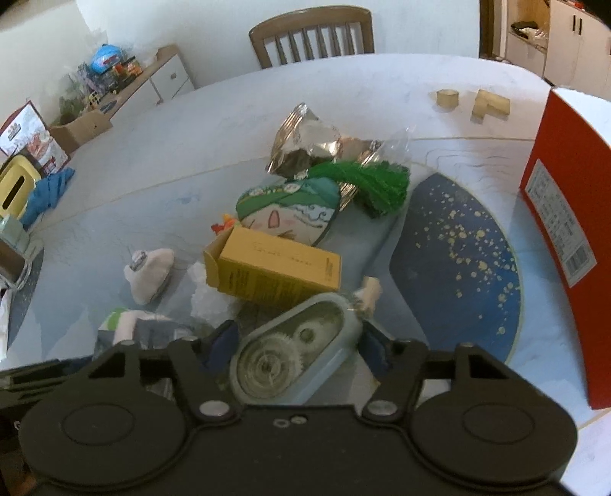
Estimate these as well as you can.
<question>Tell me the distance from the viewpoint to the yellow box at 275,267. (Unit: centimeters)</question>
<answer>16.0 cm.</answer>
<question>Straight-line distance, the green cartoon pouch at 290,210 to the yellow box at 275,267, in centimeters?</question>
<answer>4.9 cm.</answer>
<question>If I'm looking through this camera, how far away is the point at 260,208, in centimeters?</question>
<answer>19.8 cm.</answer>
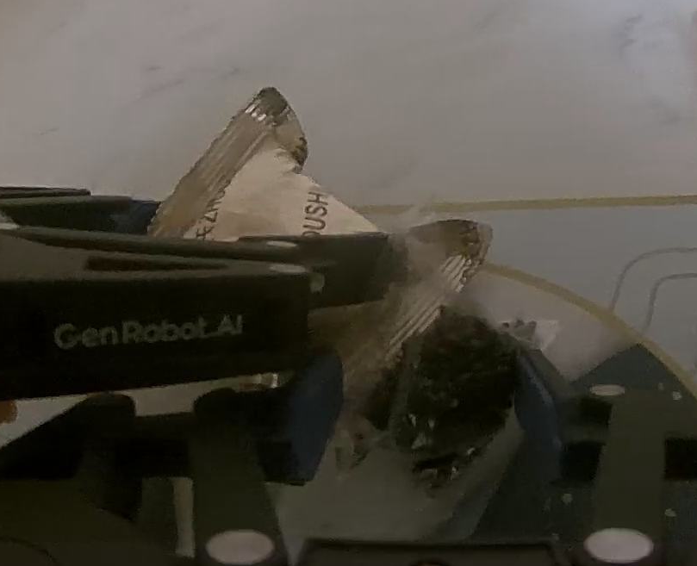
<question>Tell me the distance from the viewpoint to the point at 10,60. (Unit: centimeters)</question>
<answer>41.2 cm.</answer>
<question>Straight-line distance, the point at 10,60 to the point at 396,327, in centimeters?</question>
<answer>41.8 cm.</answer>
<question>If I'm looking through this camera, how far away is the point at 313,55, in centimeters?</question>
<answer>29.6 cm.</answer>
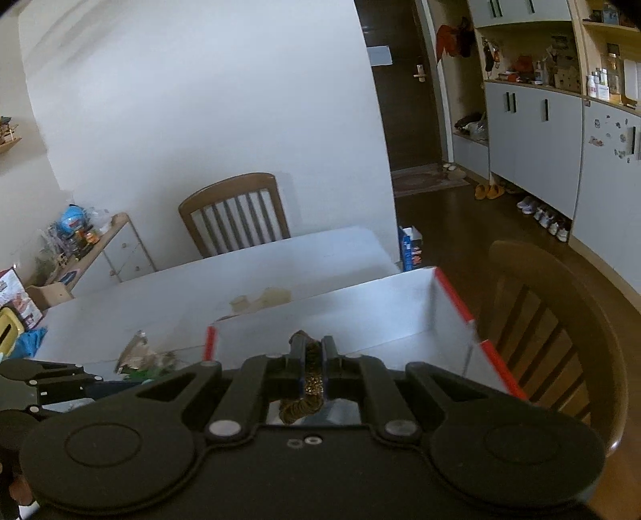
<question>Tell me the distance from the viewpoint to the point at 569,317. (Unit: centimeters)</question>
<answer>33.0 cm.</answer>
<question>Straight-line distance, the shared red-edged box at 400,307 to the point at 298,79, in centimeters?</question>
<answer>110.1 cm.</answer>
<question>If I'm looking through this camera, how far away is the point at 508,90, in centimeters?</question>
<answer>147.1 cm.</answer>
